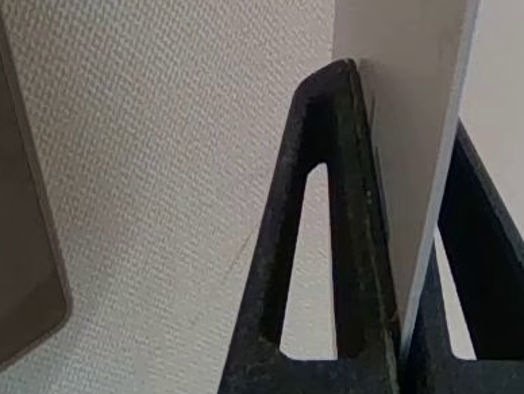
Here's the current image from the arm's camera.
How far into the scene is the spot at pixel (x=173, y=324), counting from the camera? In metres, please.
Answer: The range from the camera to the spot at pixel (x=173, y=324) is 0.241 metres.
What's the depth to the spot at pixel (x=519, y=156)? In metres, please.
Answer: In camera coordinates, the spot at pixel (x=519, y=156) has a depth of 0.371 metres.
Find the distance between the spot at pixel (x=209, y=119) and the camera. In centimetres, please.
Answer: The spot at pixel (x=209, y=119) is at a depth of 21.6 centimetres.
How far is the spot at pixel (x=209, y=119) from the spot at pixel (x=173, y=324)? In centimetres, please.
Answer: distance from the spot at pixel (x=209, y=119) to the spot at pixel (x=173, y=324) is roughly 5.9 centimetres
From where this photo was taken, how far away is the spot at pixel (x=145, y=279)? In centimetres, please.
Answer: The spot at pixel (x=145, y=279) appears at a camera distance of 22.5 centimetres.
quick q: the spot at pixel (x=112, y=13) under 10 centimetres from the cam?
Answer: No.
